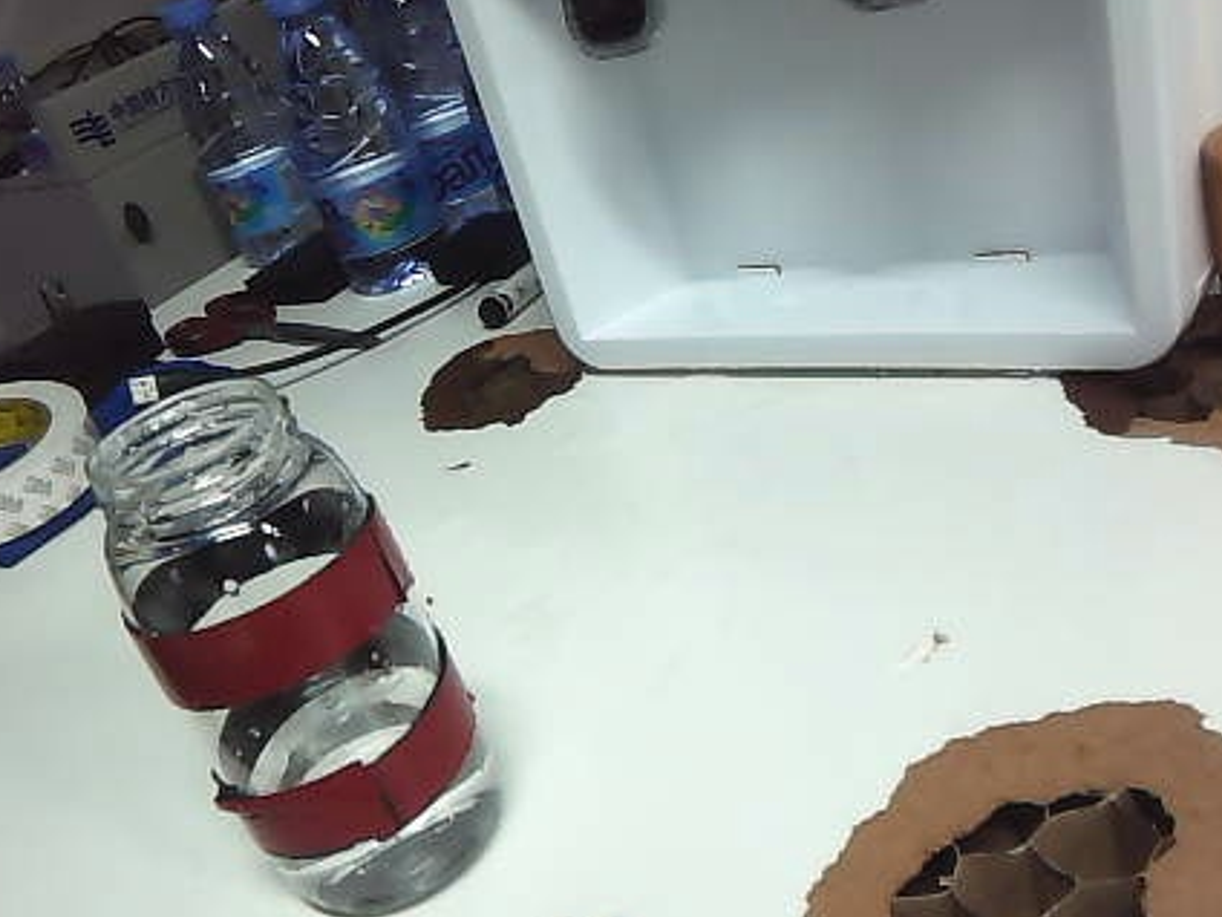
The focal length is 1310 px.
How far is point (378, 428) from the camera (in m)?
0.596
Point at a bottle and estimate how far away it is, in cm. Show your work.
Pixel: (358, 157)
Edges: (296, 154), (400, 110)
Apparent size = sqrt((400 - 296)^2 + (154 - 110)^2) = 113 px
Physical size ≈ 6.2 cm
Depth = focal length * physical size / apparent size = 1310 * 6.2 / 113 = 71.9 cm
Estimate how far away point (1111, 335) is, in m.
0.415
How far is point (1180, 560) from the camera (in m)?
0.340
